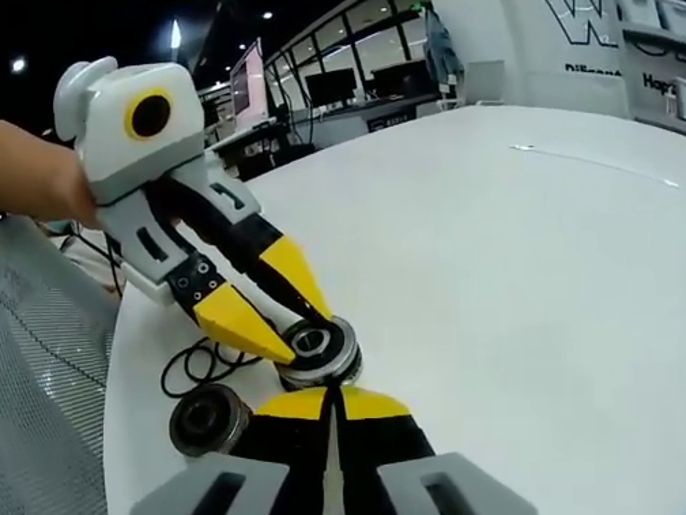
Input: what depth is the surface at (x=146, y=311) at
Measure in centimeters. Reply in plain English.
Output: 24.3 cm from the camera.
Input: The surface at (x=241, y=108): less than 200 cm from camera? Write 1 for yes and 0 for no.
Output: 1
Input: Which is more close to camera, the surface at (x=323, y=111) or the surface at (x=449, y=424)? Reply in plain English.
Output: That's the surface at (x=449, y=424).
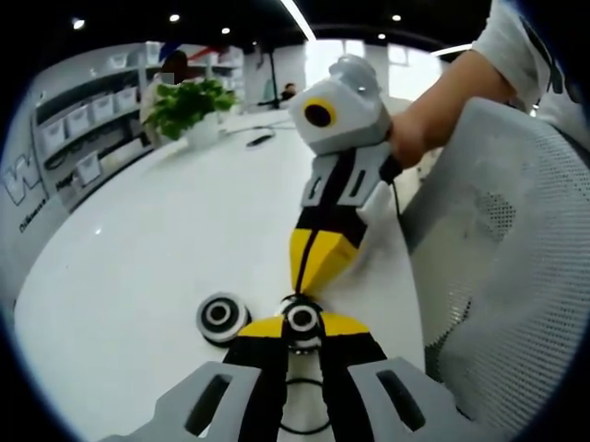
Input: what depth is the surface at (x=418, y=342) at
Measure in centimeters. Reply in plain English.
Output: 11.0 cm from the camera.
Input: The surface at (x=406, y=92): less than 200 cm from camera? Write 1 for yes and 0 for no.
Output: 0
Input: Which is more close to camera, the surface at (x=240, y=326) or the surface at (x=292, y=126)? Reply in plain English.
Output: That's the surface at (x=240, y=326).
